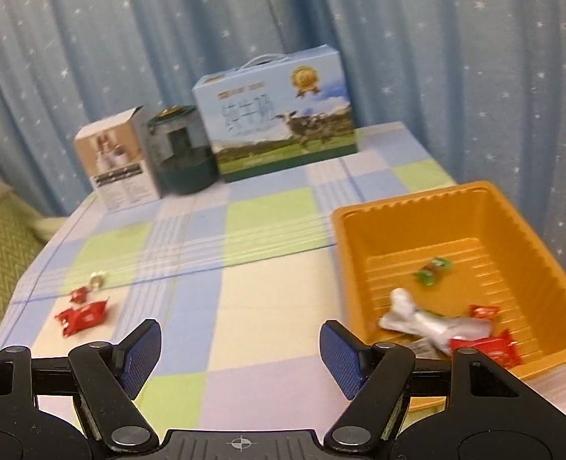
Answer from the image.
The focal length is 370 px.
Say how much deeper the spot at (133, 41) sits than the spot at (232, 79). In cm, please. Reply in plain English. Subtracting the depth of the spot at (232, 79) from that of the spot at (133, 41) gives 24.8 cm.
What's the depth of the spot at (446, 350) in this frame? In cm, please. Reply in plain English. The distance from the camera to the spot at (446, 350) is 31.6 cm.
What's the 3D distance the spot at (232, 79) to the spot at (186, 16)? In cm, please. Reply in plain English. The direct distance between the spot at (232, 79) and the spot at (186, 16) works out to 36.5 cm.
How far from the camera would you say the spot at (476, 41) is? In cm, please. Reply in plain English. The z-distance from the camera to the spot at (476, 41) is 68.8 cm.
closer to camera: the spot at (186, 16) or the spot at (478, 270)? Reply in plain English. Of the spot at (186, 16) and the spot at (478, 270), the one in front from the camera's view is the spot at (478, 270).
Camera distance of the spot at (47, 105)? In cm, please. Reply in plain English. The scene depth at the spot at (47, 105) is 112.9 cm.
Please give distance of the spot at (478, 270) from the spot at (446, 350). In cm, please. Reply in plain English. As the crow flies, the spot at (478, 270) to the spot at (446, 350) is 13.3 cm.
